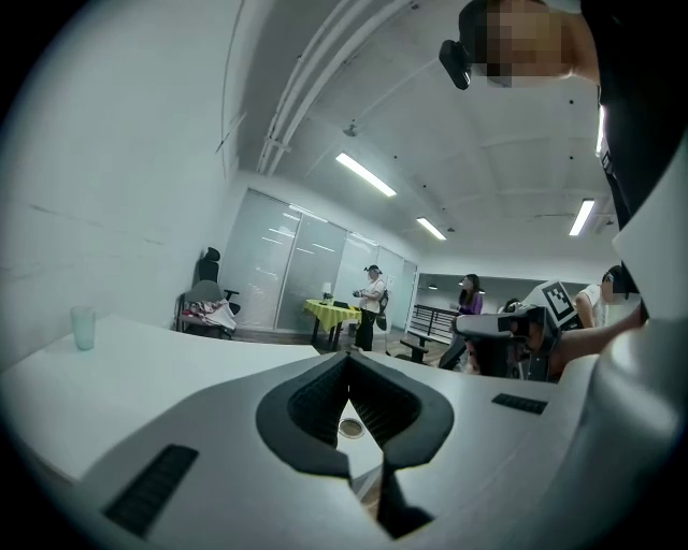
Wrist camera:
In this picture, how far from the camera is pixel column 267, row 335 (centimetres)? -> about 238.3 centimetres
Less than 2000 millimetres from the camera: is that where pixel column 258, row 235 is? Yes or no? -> no
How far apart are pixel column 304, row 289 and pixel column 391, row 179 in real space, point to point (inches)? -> about 108.8 inches
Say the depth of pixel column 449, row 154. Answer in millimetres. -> about 2104 millimetres
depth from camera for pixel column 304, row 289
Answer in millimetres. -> about 2914 millimetres
